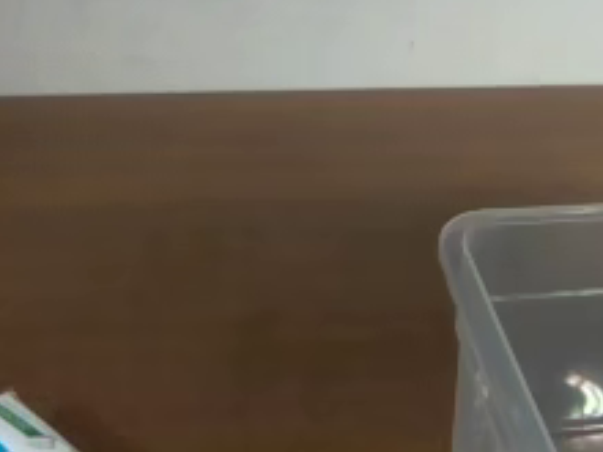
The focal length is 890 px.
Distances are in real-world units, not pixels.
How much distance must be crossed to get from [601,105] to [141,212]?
33.7cm

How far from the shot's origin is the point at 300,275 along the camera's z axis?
43.4 centimetres

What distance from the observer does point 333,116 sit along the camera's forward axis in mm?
589

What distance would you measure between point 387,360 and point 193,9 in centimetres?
30.8

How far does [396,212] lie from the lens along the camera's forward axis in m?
0.486

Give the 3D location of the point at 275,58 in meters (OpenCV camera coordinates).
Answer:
(-0.017, -0.115, 0.612)

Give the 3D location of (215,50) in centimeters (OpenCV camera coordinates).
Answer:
(-5.7, -11.9, 60.5)

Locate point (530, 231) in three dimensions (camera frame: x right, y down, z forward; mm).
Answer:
(75, 2, 288)

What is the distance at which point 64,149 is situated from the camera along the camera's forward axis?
0.543 metres

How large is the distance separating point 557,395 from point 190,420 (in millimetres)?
140

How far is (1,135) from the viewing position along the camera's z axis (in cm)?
55.5

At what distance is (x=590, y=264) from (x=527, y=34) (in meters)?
0.360

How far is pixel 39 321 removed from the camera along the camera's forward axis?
0.403m

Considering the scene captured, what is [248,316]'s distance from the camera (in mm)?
406

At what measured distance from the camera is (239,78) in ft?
2.024

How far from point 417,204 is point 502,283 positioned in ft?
0.654

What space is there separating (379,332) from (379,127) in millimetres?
213

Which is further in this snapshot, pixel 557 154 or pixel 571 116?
pixel 571 116

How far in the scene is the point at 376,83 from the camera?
0.627 m
